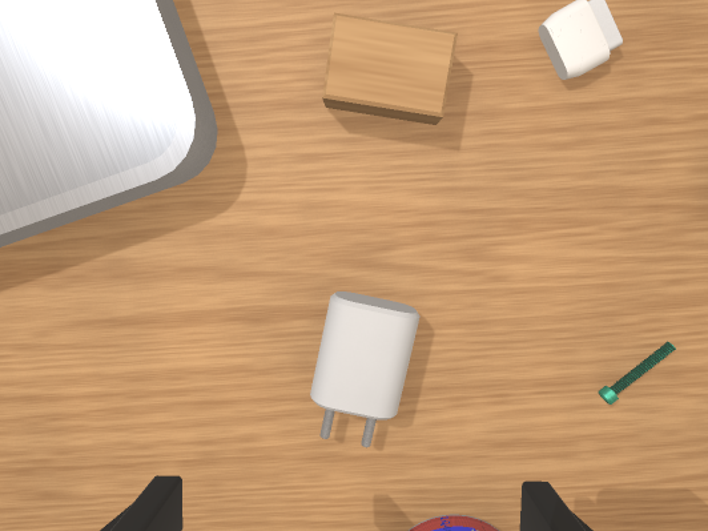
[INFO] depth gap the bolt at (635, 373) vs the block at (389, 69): 2.9 centimetres.
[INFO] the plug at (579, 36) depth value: 19.5 centimetres.
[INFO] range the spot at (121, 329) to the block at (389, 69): 16.5 centimetres.
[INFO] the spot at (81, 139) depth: 21.2 centimetres.
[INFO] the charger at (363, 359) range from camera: 19.9 centimetres.
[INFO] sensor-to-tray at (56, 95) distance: 20.9 centimetres.
